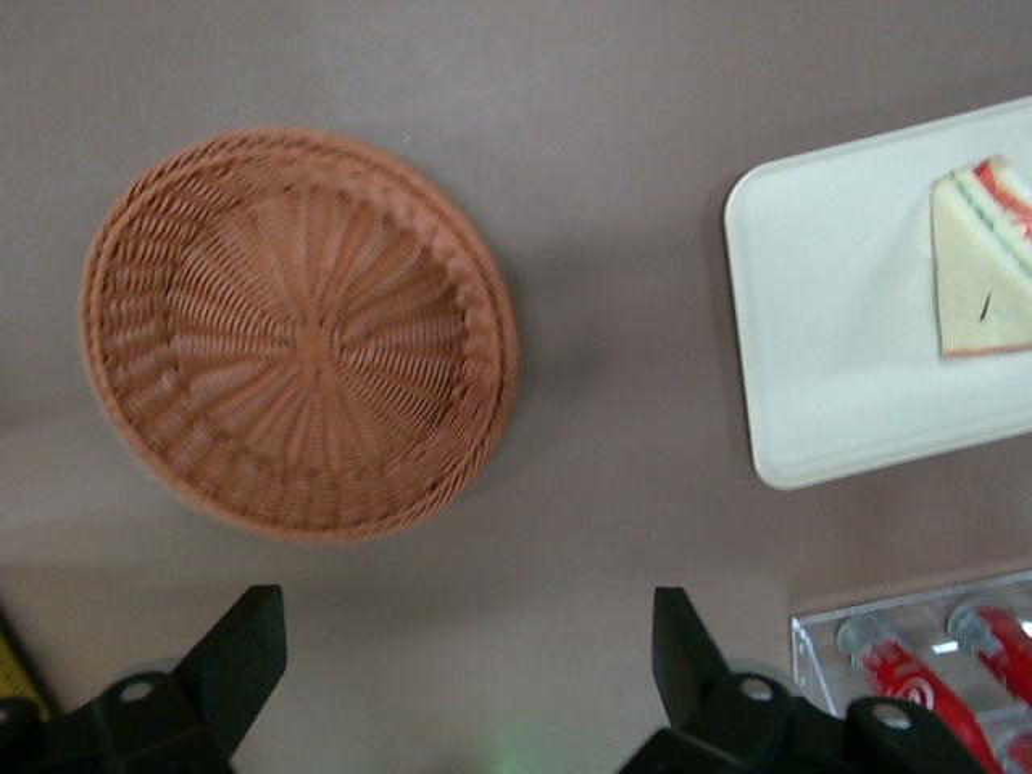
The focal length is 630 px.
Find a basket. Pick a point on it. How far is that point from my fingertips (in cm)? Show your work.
Where the fingertips would meet: pixel (473, 595), depth ≈ 16.3 cm
Basket: pixel (299, 329), depth ≈ 46.4 cm
Ahead = object depth - fingertip depth = 46.4 - 16.3 = 30.1 cm
Right of the fingertips ≈ -15.2 cm
Down from the fingertips ≈ -10.1 cm
Total distance = √(ahead² + right² + down²) = √(30.1² + (-15.2)² + (-10.1)²) = 35.2 cm
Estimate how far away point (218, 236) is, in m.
0.436
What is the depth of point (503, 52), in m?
0.416
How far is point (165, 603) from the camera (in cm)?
55.5
